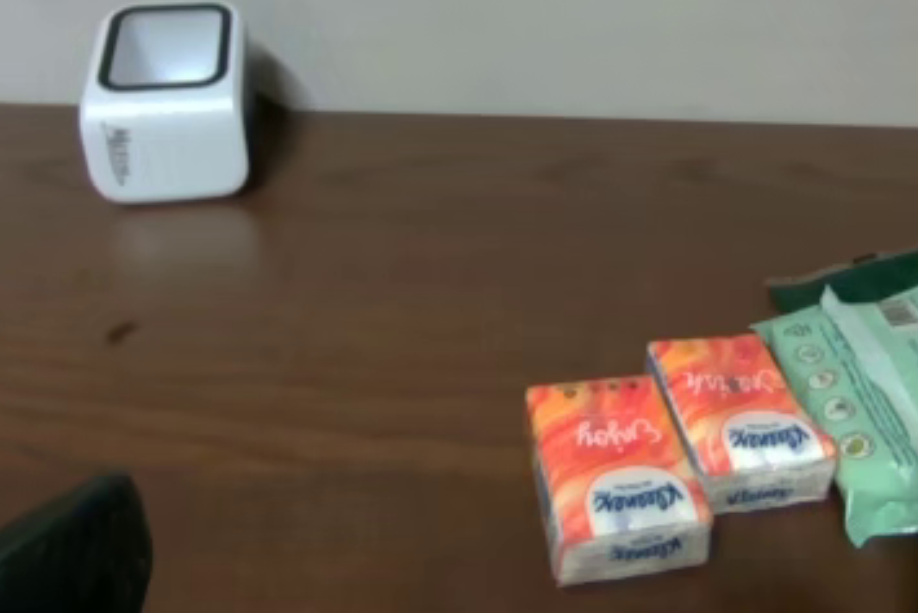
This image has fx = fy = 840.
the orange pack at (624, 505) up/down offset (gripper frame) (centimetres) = down 12.5
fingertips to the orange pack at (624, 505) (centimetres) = 19.1
